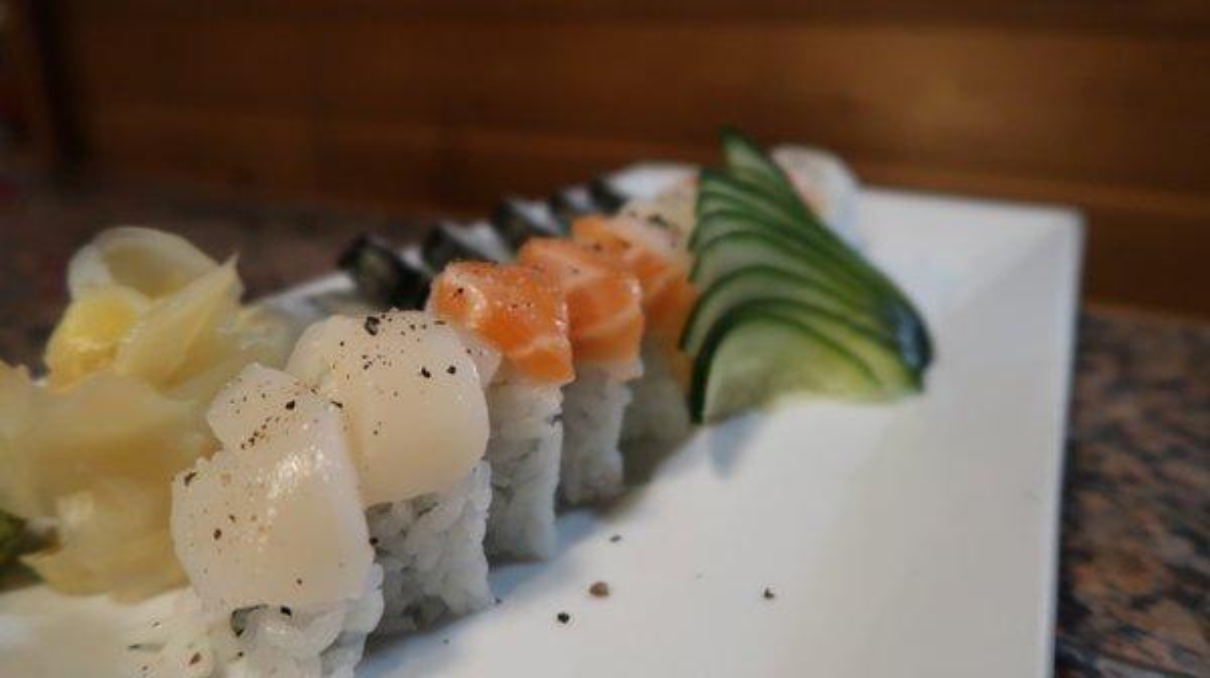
I'd like the real length of the sushi piece at pixel <412, 453>, please. ~4.2 cm.
how wide would u say the scallop slice at pixel <273, 501> is ~3.0 cm.
Who is nearer to the camera, the scallop slice at pixel <273, 501> or the salmon slice at pixel <511, 315>? The scallop slice.
